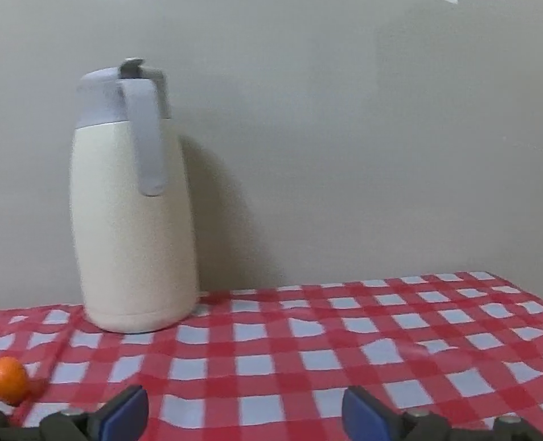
Of the surface at (178, 161) and the surface at (11, 409), the one in front from the camera's view is the surface at (11, 409).
Comparing the surface at (148, 330) with the surface at (293, 70), the nearer to the camera is the surface at (148, 330).
Of the surface at (52, 329) and the surface at (260, 293), the one farther from the camera is the surface at (260, 293).
In this image, the depth of the surface at (276, 357) is roughly 35.2 cm.
